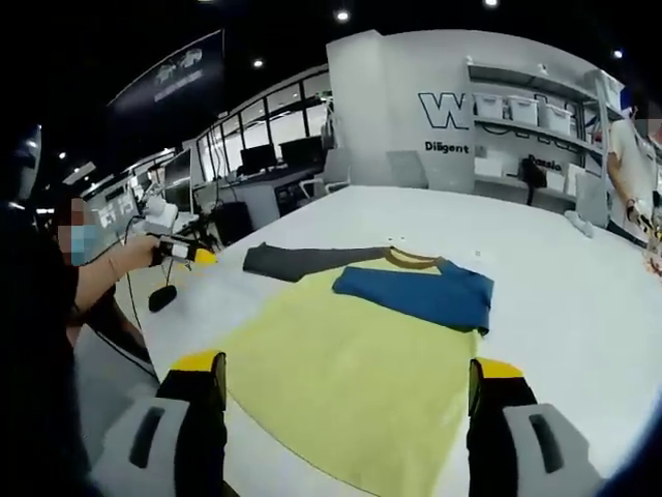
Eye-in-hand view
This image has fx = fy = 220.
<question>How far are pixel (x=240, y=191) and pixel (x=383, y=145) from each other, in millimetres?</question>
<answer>about 1778 mm</answer>
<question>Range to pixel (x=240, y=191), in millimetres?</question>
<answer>about 2294 mm</answer>
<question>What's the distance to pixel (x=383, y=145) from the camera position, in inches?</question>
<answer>about 91.4 in</answer>
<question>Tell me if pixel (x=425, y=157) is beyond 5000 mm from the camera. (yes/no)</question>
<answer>no</answer>
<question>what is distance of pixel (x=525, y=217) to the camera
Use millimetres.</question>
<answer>about 608 mm</answer>
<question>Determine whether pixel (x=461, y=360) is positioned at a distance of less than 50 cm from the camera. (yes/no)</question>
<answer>yes</answer>
